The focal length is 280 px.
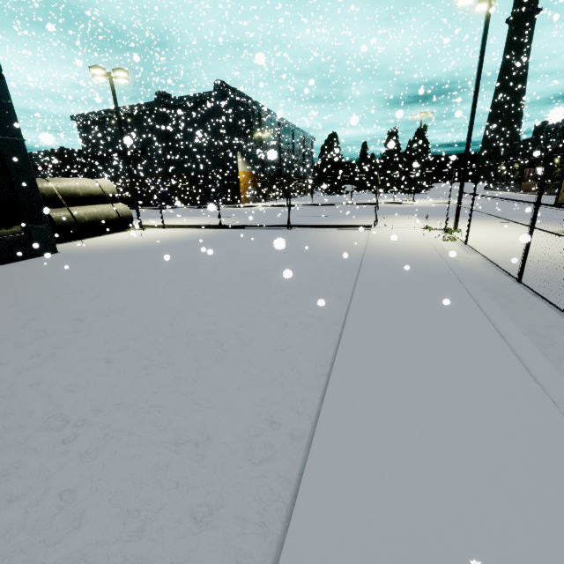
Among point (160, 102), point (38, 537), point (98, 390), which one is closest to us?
point (38, 537)

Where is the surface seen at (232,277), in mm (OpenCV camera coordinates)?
(-1566, -152, 8867)

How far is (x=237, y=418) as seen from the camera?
11.2 feet

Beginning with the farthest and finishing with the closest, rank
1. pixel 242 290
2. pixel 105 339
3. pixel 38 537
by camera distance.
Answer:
pixel 242 290 > pixel 105 339 > pixel 38 537

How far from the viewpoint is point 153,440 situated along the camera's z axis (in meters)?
3.16

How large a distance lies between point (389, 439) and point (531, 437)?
4.57 feet

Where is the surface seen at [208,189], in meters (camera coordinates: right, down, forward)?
(-12.06, -15.24, 46.22)

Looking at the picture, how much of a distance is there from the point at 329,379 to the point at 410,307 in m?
2.80

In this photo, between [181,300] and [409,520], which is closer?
[409,520]

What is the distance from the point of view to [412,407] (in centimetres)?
325

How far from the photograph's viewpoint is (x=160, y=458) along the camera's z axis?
293 centimetres

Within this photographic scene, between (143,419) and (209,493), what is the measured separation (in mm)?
1373

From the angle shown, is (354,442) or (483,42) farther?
(483,42)

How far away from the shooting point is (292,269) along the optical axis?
943 centimetres

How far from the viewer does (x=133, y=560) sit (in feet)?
6.97

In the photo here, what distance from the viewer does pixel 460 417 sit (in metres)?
3.08

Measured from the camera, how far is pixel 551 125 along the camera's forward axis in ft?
138

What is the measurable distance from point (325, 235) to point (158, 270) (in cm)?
884

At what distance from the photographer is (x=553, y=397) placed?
10.7ft

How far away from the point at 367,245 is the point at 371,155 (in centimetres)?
7384

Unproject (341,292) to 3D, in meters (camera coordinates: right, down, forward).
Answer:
(1.53, 0.26, 7.24)

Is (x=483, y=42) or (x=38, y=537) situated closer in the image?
(x=38, y=537)

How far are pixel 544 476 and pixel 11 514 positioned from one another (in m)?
4.68
